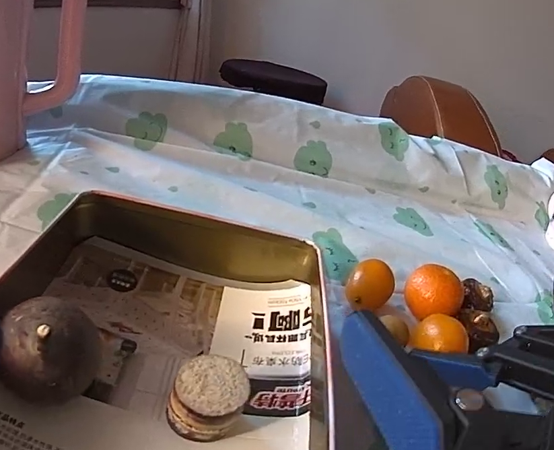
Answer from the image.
<question>Does the point at (447, 110) lie beyond 63 centimetres of the camera?</question>
<answer>Yes</answer>
<question>distance camera the point at (440, 29)
Answer in cm. Digits only.</question>
<answer>223</answer>
<question>Estimate the distance that separates the point at (392, 83) and the point at (439, 405). Answer in cm. Digits only.</question>
<answer>262</answer>
<question>What's the range from the camera to the point at (439, 405)? Answer in cm. Digits only.</question>
<answer>8</answer>
<question>Depth reading at the point at (432, 90)? Answer in cm. Digits only.</question>
<answer>149</answer>
<question>I wonder if the point at (100, 409) is further away from the camera than the point at (365, 256).</question>
<answer>No</answer>
